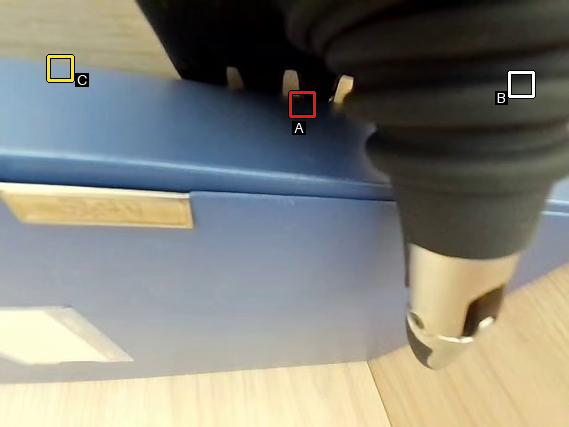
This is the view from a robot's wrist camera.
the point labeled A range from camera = 0.097 metres
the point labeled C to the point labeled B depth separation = 0.036 metres
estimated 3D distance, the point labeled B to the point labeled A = 0.066 metres
